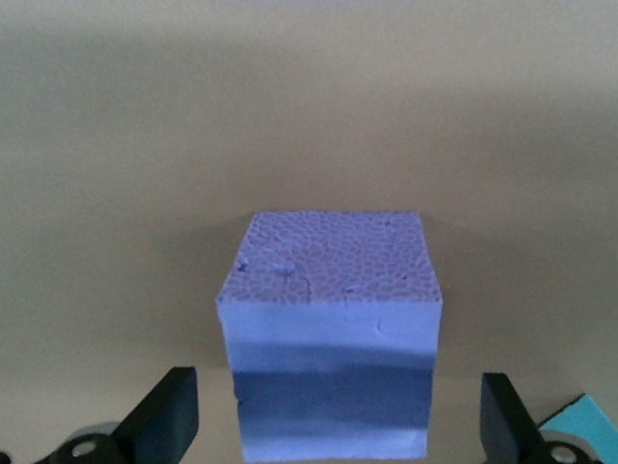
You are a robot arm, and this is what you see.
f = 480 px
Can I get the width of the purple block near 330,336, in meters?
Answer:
0.058 m
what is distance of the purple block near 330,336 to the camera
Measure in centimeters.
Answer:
13.1 cm
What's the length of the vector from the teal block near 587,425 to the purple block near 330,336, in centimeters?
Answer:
15.9 cm
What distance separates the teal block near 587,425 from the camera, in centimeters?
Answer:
22.3 cm
